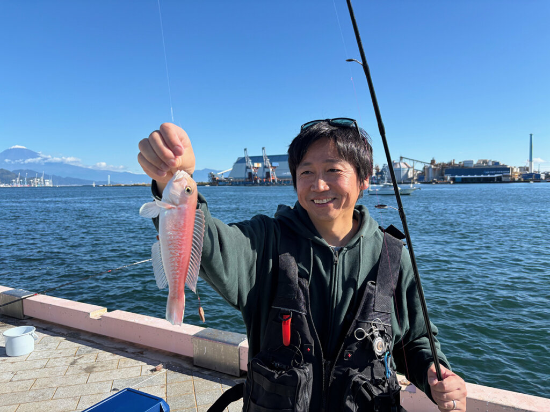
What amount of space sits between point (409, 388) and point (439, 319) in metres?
6.12

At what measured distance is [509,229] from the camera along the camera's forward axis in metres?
23.3

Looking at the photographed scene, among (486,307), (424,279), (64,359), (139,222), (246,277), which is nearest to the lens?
(246,277)

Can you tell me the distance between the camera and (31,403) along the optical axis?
3.91 meters

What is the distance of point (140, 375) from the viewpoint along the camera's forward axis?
14.5 ft

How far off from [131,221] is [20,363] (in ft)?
86.1

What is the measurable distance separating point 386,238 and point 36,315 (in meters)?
6.75

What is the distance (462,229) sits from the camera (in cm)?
2370

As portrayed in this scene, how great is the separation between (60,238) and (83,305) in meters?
17.3

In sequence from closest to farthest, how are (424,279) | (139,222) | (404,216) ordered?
1. (404,216)
2. (424,279)
3. (139,222)

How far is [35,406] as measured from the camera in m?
3.84

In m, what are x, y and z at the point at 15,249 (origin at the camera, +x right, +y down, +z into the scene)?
(-13.58, 2.26, 18.02)

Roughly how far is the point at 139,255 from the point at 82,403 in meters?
13.3

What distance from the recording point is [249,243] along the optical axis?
6.16 ft

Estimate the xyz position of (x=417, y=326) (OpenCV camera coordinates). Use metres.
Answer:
(0.87, 0.74, 2.10)

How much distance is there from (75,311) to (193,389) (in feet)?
9.71

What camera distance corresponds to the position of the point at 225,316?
9180 millimetres

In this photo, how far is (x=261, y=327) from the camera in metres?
1.96

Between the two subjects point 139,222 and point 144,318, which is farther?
point 139,222

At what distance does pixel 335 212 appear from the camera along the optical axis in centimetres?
203

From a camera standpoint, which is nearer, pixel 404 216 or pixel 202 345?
pixel 404 216

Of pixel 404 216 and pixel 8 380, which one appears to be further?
pixel 8 380

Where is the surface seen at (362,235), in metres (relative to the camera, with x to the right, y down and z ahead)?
(0.53, 0.18, 2.08)
